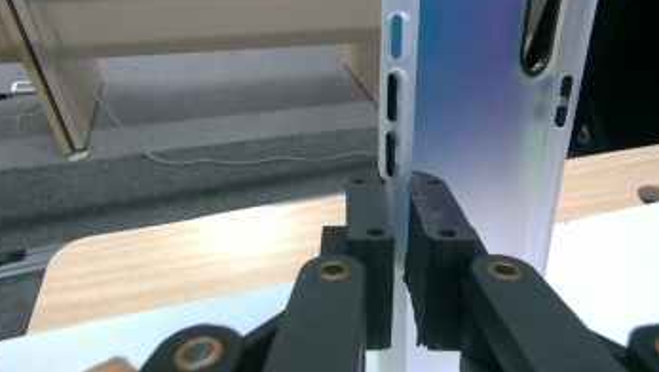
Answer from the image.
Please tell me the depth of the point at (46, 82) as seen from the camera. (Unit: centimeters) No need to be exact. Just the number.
134

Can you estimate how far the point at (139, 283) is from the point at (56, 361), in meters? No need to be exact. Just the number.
0.08

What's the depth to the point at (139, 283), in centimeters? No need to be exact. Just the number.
31

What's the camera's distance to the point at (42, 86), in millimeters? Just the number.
1332

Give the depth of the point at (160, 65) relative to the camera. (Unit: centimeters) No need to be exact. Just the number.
207

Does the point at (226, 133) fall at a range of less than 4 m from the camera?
yes

